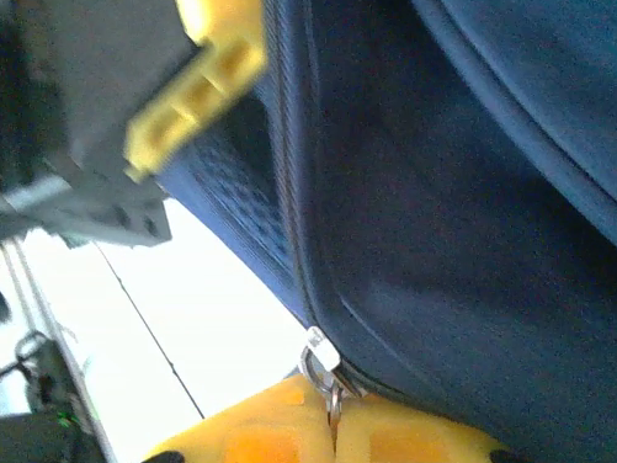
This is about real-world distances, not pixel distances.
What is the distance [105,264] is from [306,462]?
1.299ft

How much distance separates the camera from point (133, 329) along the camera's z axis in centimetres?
37.6

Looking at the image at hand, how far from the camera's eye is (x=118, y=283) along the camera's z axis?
0.399 m

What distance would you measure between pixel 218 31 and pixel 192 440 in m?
0.075

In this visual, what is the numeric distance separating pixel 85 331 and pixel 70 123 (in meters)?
0.378

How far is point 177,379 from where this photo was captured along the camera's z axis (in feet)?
1.082

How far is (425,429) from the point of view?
2.73 inches

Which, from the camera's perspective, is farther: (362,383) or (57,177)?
(57,177)

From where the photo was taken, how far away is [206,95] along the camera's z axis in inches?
4.31

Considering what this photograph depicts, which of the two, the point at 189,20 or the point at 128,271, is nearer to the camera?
the point at 189,20

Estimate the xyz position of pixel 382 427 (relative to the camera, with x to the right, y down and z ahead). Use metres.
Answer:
(0.011, 0.028, 0.070)

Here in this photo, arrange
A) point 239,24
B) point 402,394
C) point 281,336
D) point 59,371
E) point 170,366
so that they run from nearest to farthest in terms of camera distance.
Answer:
point 402,394
point 239,24
point 281,336
point 170,366
point 59,371

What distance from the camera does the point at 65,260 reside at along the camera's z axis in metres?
0.475

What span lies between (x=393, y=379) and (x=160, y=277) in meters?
0.306

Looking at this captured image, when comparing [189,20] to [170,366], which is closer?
[189,20]

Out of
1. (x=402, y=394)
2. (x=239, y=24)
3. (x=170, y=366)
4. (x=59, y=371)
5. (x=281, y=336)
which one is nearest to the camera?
(x=402, y=394)

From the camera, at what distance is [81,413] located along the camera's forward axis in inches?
16.20

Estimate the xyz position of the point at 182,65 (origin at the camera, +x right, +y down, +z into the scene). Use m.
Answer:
(-0.025, -0.033, 0.098)

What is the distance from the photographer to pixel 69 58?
0.332ft

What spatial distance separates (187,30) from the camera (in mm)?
96

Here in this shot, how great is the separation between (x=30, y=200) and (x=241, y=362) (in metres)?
0.202

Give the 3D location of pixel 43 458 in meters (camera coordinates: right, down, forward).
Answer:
(-0.202, 0.174, 0.378)

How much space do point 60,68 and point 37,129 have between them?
0.048 ft
